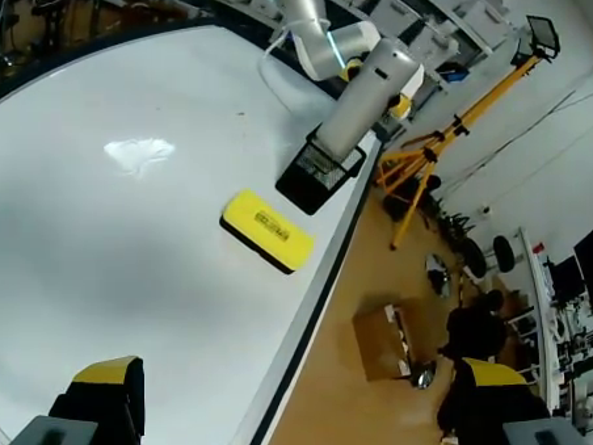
**Question:** Could you work out the distance between the point at (374, 137) and the eraser at pixel (266, 231)? (Unit: mm) Roughly is fine. Digits only.
**Answer:** 496

**Question:** From the camera, how far is the eraser at pixel (266, 231)? (Unit: mm) Roughly is fine. Digits only.
**Answer:** 314

**Question:** how far away is the point at (374, 137) from the camera in this shot
(Unit: mm) Roughly is fine. Digits only.
**Answer:** 681

**Question:** Guess how far the point at (131, 160) is from the lens. (Unit: mm) Roughly is fine. Digits only.
**Answer:** 296

**Question:** Is it the point at (290, 408) or the point at (227, 49) that's farther from the camera?
**Answer:** point at (290, 408)

**Question:** What's the z-distance of the point at (454, 281) from the camera? (Unit: mm) Roughly is fine. Digits only.
**Answer:** 2067

